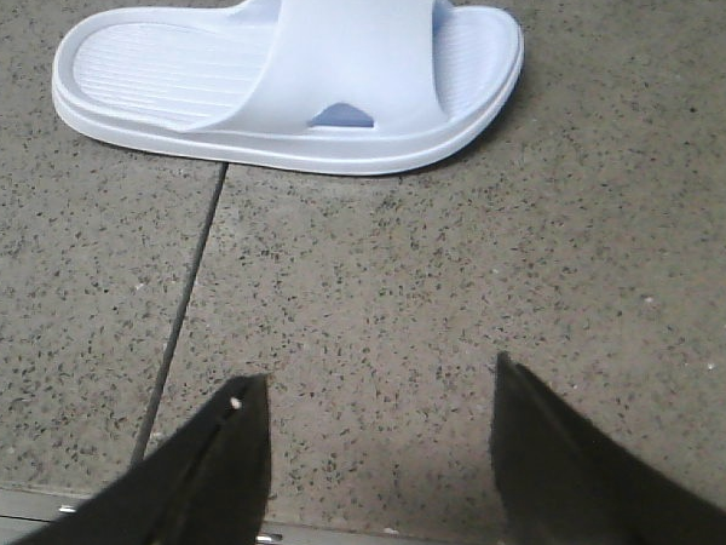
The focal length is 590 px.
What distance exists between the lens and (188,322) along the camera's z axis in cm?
26.0

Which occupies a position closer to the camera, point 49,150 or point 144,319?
point 144,319

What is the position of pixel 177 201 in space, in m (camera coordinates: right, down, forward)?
(-0.091, -0.035, 0.292)

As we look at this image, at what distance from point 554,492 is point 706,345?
0.200 meters

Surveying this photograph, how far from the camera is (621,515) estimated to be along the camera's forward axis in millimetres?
67

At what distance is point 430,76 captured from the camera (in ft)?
0.913

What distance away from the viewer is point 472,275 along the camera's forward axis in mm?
267

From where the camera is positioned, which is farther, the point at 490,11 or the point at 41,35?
the point at 41,35

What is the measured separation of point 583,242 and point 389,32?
134 mm

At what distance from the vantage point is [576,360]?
246 millimetres

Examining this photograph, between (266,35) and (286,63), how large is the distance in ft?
0.196

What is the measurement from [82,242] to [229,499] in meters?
0.226

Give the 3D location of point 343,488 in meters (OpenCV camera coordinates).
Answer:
(-0.007, 0.080, 0.225)

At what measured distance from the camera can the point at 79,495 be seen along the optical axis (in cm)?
22.7

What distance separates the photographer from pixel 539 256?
270 millimetres

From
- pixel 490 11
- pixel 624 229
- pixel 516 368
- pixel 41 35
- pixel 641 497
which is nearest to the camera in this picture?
pixel 641 497

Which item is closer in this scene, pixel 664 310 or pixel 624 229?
pixel 664 310

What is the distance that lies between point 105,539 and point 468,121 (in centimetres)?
25.2

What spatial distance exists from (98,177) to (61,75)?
5.3cm

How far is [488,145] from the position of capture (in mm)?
303

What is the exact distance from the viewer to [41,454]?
0.771ft

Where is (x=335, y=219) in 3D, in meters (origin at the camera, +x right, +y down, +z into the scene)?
(-0.013, -0.025, 0.284)

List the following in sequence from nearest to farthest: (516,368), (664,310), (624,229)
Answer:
(516,368)
(664,310)
(624,229)
